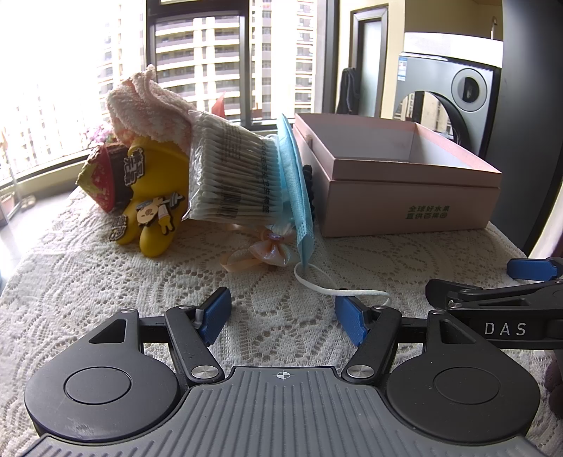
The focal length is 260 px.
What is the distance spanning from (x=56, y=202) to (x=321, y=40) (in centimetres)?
236.5

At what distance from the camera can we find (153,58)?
4.584 ft

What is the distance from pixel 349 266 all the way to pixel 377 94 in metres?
1.65

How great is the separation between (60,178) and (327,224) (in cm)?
226.0

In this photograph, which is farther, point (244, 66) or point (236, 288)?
point (244, 66)

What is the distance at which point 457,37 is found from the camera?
0.71 m

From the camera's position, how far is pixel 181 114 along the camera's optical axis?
14.8 centimetres

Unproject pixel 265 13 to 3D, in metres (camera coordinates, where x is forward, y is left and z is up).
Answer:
(1.450, 0.120, 1.608)

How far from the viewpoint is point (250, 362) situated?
0.392ft

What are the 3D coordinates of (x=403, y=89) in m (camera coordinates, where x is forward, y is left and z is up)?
(1.123, -0.632, 0.733)

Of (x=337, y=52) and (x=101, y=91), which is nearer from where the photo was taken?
(x=101, y=91)

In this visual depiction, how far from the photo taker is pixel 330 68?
178.3 centimetres

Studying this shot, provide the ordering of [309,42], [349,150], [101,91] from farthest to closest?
[309,42] → [101,91] → [349,150]

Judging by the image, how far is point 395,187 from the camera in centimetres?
16.1

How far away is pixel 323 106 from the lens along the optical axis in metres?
2.00

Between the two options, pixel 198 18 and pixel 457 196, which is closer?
pixel 457 196

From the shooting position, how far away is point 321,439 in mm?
39

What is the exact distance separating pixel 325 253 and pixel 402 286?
0.06m

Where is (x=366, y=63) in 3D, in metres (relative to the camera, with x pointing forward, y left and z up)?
(1.473, -0.579, 1.149)

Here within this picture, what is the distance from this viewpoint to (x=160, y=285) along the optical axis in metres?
0.16

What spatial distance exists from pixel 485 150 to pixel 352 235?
1.00 m

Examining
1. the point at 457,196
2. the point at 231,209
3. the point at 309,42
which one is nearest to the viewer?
the point at 231,209

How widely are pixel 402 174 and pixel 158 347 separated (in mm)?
171
